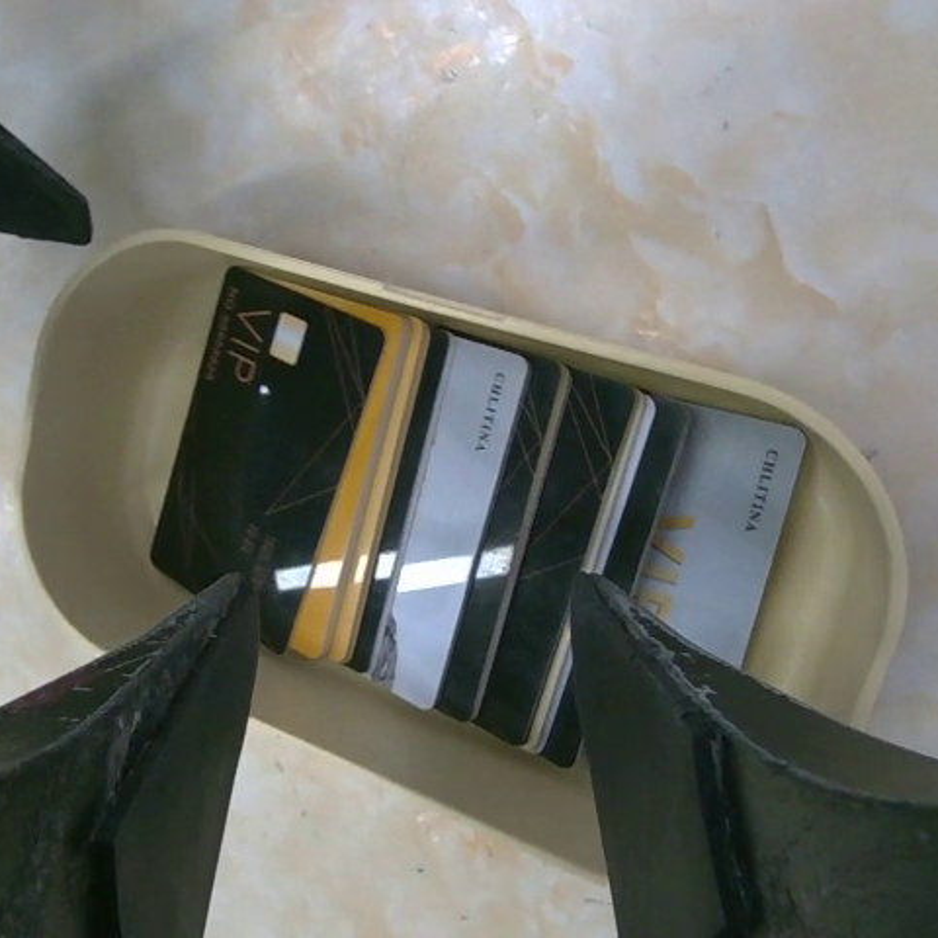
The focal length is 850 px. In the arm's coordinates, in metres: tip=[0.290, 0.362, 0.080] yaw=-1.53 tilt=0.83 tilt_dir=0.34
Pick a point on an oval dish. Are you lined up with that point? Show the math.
Oval dish: pixel (829, 645)
Spot straight below the gripper: (475, 550)
Error right in the picture ~ 0.075 m
Error up in the picture ~ -0.019 m
Picture right, in the arm's axes = (cos(yaw), sin(yaw)) = (cos(-1.53), sin(-1.53)) = (0.041, -0.999)
Picture up, in the arm's axes = (-sin(yaw), cos(yaw)) = (0.999, 0.041)
Move = error right * picture right + error up * picture up = 0.075 * (0.041, -0.999) + (-0.019) * (0.999, 0.041) = (-0.016, -0.076) m
Goal = tip + move = (0.290, 0.362) + (-0.016, -0.076) = (0.274, 0.286) m
Length of the move = sqrt((-0.016)**2 + (-0.076)**2) = 0.078 m
Lined up (within 0.02 m)? 0.078 >= 0.02, so no
